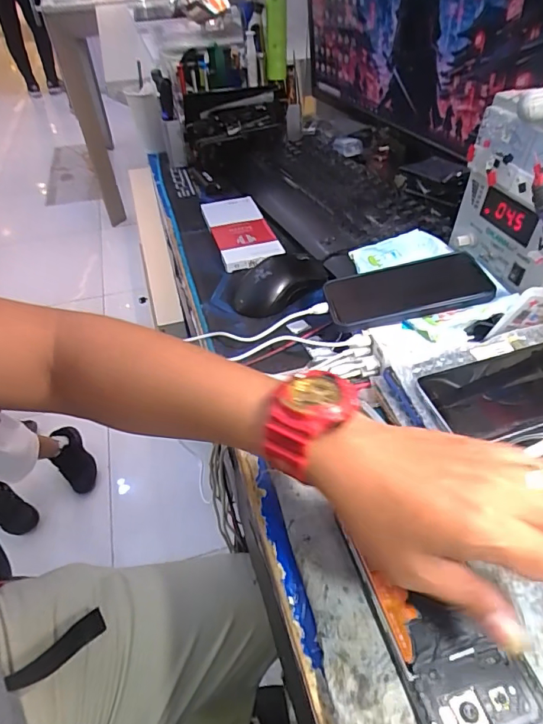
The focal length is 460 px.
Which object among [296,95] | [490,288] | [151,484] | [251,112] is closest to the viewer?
[490,288]

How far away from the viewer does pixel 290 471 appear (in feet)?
0.91

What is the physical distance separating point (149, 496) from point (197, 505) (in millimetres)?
145

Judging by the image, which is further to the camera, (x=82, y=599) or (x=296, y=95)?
(x=296, y=95)

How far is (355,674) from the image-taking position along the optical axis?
0.893ft

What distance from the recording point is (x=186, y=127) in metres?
0.81

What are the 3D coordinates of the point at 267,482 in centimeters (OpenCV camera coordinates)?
(-0.3, 10.1, 38.0)

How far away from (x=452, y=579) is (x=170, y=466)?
121.9 cm

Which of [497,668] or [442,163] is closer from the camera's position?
[497,668]

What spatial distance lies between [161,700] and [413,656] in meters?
0.34

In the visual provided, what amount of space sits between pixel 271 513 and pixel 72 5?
2502mm

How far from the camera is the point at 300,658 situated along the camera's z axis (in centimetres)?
29.2

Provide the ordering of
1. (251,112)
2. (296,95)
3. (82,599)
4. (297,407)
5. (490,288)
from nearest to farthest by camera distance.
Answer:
(297,407) < (490,288) < (82,599) < (251,112) < (296,95)

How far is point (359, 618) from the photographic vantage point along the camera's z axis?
29.5cm

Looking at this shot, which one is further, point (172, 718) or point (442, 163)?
point (442, 163)

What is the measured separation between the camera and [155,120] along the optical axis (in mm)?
883

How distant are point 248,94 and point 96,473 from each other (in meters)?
1.09

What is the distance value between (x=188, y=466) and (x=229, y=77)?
101.0cm

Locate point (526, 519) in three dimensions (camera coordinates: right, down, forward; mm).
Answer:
(131, 81, 235)

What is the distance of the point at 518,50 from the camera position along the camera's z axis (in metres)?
0.53

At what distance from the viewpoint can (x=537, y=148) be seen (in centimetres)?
40.5

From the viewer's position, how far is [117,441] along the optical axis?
4.530 feet

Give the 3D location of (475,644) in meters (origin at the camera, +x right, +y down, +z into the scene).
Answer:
(0.124, 0.171, 0.277)
